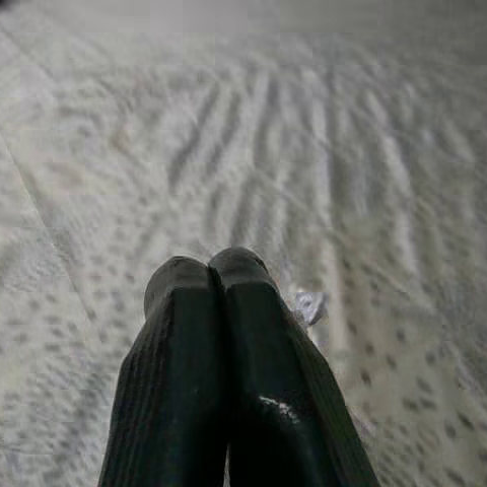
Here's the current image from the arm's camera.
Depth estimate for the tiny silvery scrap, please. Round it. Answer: 10 in
